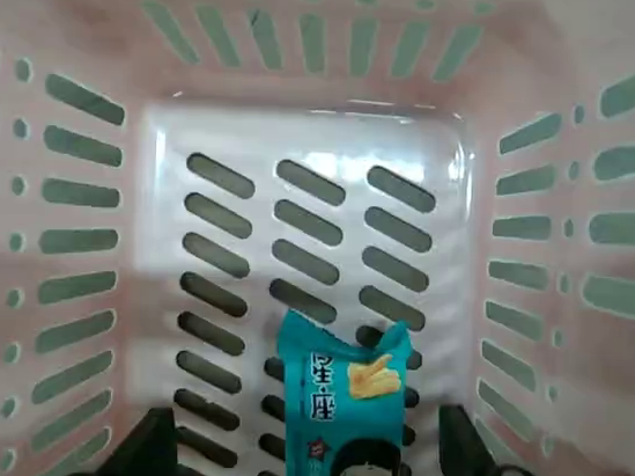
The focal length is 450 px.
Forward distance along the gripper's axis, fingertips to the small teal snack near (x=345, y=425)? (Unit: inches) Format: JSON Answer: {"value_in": 0.6}
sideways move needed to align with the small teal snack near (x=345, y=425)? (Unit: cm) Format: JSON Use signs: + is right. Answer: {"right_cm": 1.2}
